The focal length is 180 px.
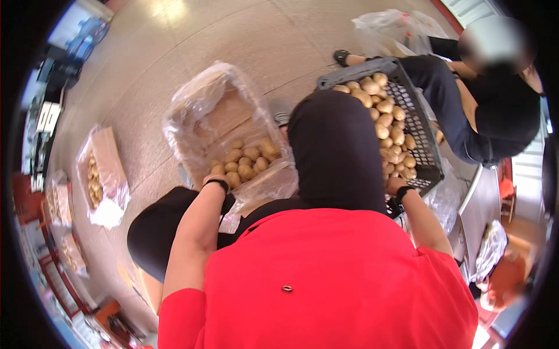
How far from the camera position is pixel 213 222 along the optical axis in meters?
0.352

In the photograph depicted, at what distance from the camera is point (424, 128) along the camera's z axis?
47.3 cm

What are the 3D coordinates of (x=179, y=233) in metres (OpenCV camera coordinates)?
(-0.196, 0.105, 0.285)

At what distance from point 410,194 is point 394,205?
0.316ft

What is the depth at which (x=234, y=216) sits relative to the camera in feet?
1.824

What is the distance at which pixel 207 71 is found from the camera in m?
0.478

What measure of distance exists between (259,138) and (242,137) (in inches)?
3.57

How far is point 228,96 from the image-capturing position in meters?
0.647

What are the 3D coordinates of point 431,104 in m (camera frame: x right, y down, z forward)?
(0.569, -0.282, 0.466)

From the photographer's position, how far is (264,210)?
0.362 meters

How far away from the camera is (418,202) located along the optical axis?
1.194 ft

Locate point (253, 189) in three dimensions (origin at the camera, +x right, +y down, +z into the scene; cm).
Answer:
(-9.0, 3.2, 52.5)

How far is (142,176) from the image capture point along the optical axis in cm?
70.8

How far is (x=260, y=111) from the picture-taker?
0.516 meters
